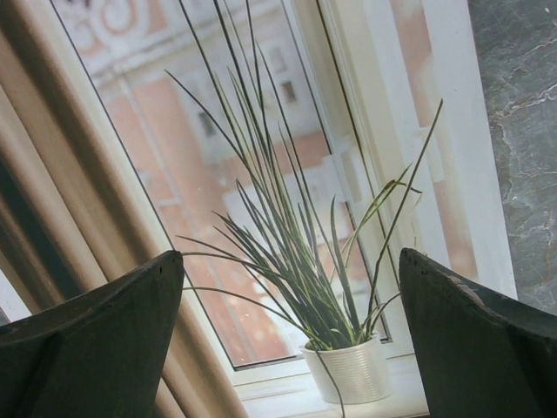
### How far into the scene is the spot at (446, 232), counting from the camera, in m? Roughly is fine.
0.18 meters

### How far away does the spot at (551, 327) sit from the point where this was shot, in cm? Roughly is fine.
7 centimeters

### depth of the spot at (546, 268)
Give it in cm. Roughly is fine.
19 centimeters

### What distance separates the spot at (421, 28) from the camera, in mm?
152 millimeters

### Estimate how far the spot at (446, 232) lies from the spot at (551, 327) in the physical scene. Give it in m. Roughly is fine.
0.12 meters

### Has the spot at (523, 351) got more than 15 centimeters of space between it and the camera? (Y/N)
N

